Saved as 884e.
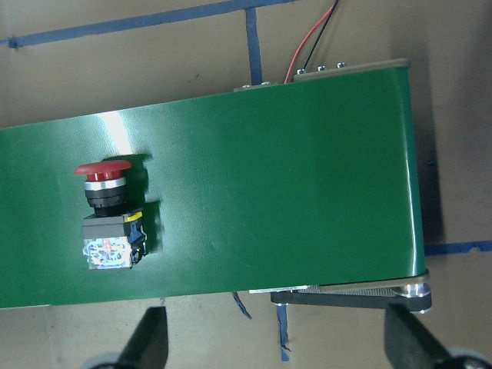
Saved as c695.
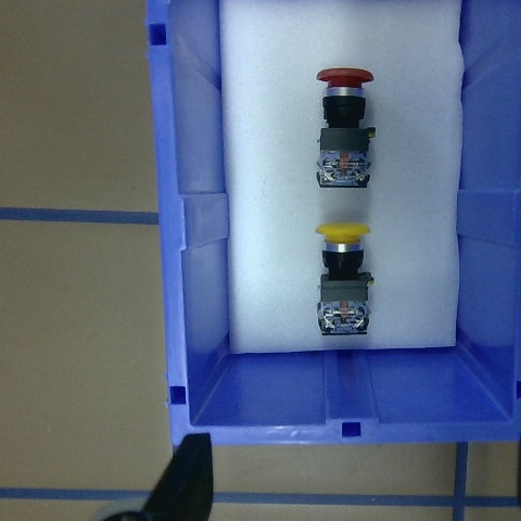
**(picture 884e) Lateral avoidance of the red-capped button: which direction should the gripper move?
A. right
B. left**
A

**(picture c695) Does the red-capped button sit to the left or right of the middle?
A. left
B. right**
B

